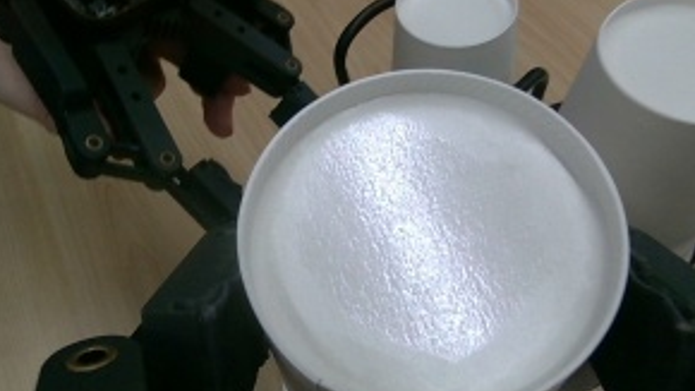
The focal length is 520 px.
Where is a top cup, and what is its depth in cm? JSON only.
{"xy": [458, 3], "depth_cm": 23.4}
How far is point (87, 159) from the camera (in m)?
0.163
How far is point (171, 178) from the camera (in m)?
0.171
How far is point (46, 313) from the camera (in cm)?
34.0
